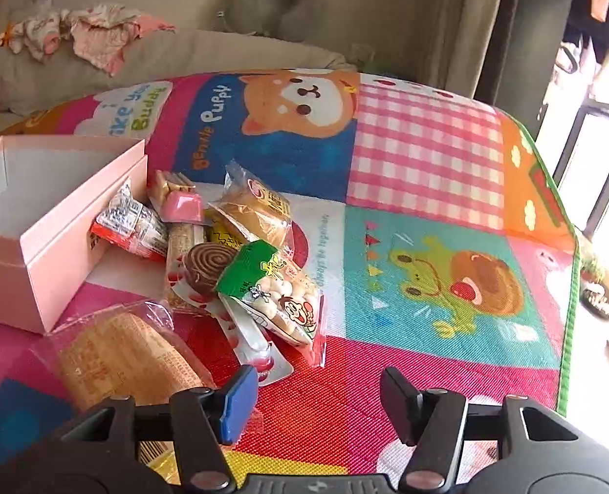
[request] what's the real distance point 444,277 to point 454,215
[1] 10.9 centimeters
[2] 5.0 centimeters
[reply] [1]
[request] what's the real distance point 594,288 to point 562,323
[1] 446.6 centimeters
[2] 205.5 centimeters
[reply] [2]
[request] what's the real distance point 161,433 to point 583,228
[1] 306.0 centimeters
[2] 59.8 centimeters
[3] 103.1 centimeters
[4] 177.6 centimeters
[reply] [1]
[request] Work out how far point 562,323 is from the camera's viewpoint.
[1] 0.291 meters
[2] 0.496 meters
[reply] [1]
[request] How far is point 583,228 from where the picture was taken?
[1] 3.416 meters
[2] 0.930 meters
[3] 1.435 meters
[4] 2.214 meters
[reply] [4]
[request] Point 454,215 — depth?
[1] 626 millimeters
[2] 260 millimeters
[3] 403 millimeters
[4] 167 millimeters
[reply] [3]
